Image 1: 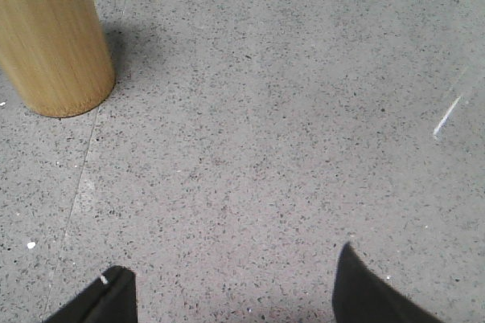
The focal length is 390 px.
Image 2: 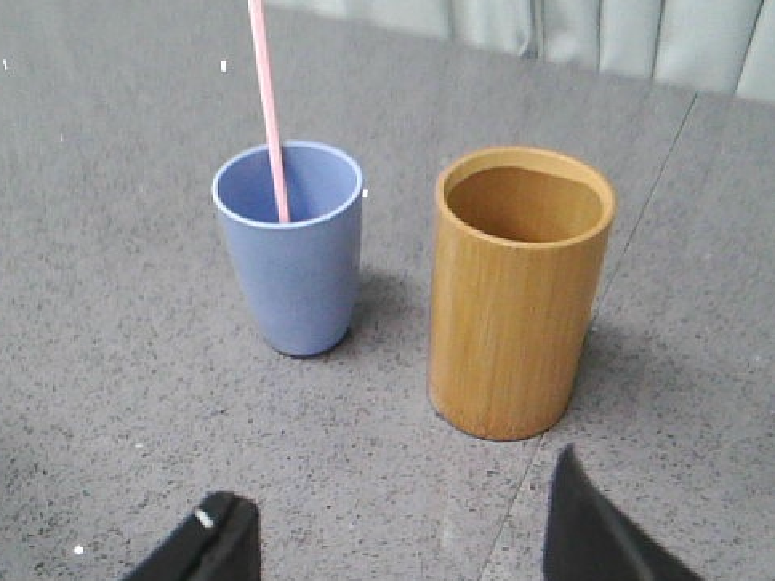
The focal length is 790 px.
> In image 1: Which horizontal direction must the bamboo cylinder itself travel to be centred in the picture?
right
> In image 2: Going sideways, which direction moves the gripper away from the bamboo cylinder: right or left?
left
